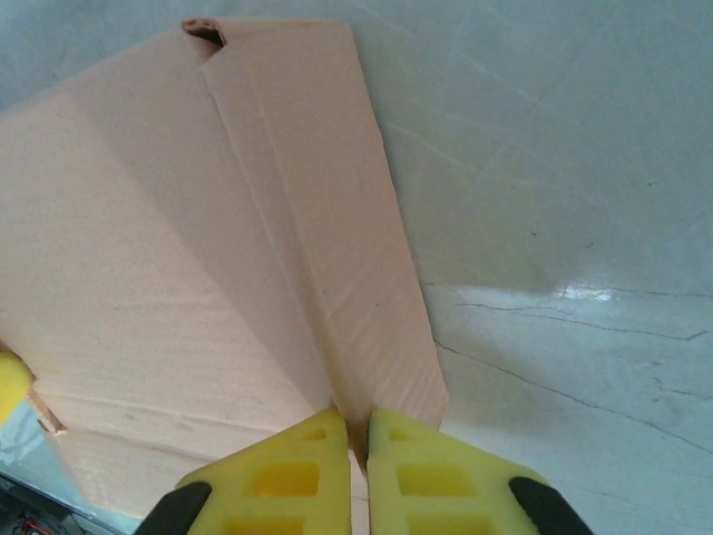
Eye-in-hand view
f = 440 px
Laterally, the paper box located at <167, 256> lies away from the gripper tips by 4cm left.
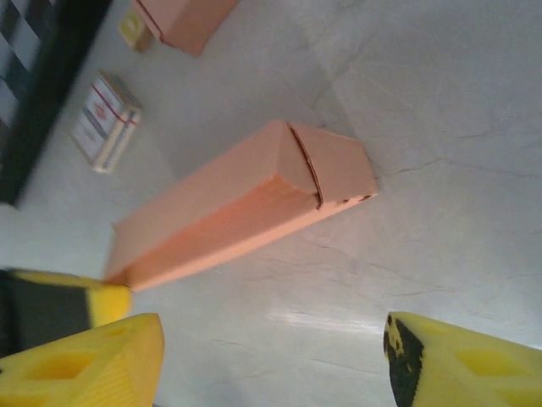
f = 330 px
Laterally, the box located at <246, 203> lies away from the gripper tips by 1cm left.
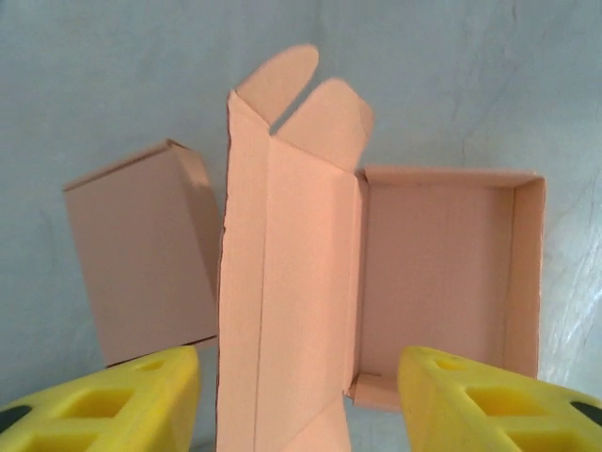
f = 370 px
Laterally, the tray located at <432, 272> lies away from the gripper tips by 10cm right.
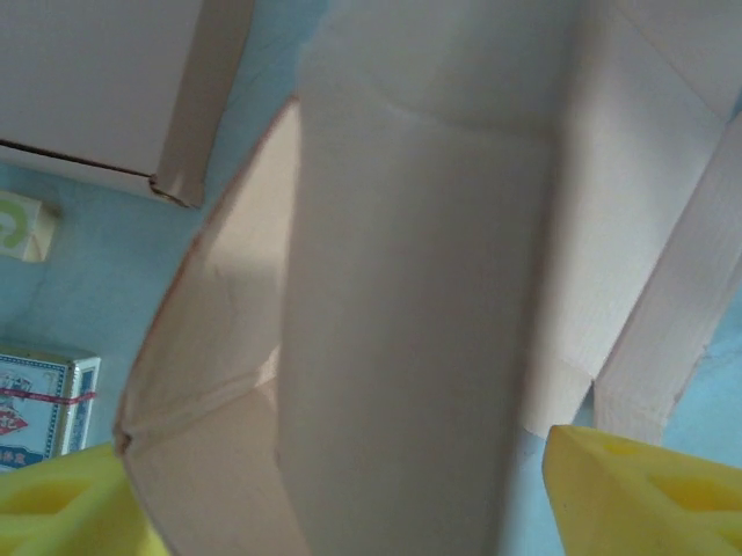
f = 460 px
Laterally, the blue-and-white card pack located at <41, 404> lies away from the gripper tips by 14cm left.
